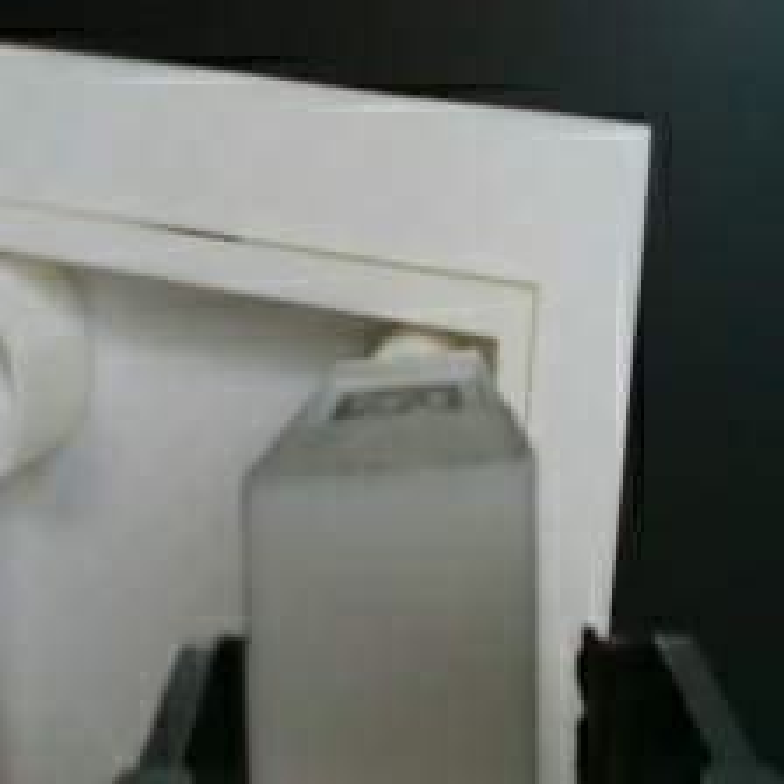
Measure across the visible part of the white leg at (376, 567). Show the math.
Real span: about 3.7 cm
Edge pixels: (246, 567), (533, 567)
Apparent span = 533 - 246 = 287 px
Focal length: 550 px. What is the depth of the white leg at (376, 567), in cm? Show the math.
Distance from the camera = focal length * real span / apparent span = 550 * 3.7 / 287 = 7.1 cm
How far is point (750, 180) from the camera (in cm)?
13.8
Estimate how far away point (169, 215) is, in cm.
13.1
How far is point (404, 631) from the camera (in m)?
0.070
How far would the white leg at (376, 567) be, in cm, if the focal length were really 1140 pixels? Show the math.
Distance from the camera = focal length * real span / apparent span = 1140 * 3.7 / 287 = 14.7 cm
